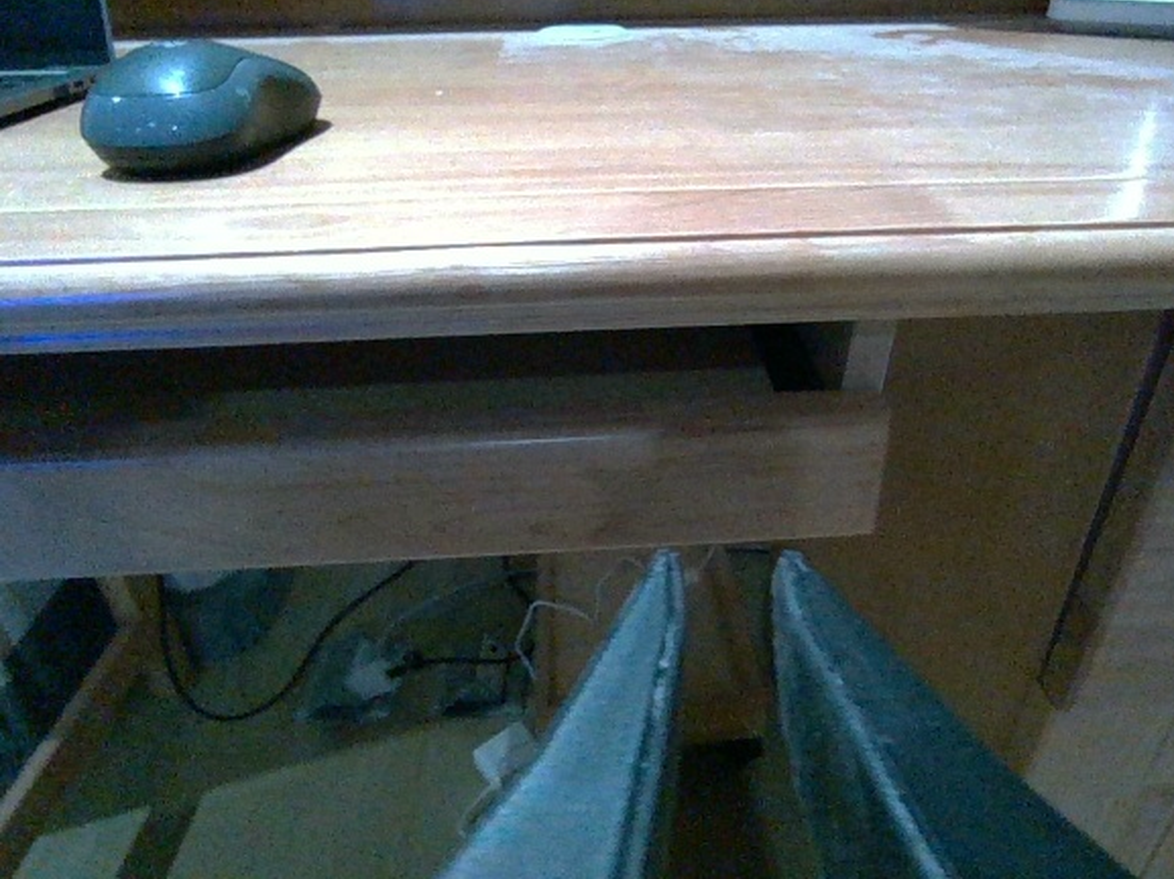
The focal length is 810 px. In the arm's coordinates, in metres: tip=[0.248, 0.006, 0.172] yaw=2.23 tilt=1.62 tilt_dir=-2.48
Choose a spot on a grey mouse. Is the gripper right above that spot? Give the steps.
Grey mouse: pixel (178, 106)
Where the gripper would land: (715, 602)
Gap right in the picture ~ -0.164 m
Gap up in the picture ~ 0.199 m
Picture right, in the arm's axes = (cos(yaw), sin(yaw)) = (cos(2.23), sin(2.23)) = (-0.612, 0.790)
Picture up, in the arm's axes = (-sin(yaw), cos(yaw)) = (-0.790, -0.612)
Move = gap right * picture right + gap up * picture up = -0.164 * (-0.612, 0.790) + 0.199 * (-0.790, -0.612) = (-0.057, -0.251) m
New position = tip + move = (0.248, 0.006) + (-0.057, -0.251) = (0.191, -0.245) m
Length of the move = sqrt((-0.057)**2 + (-0.251)**2) = 0.257 m
Lined up (within 0.02 m)? 0.257 >= 0.02, so no
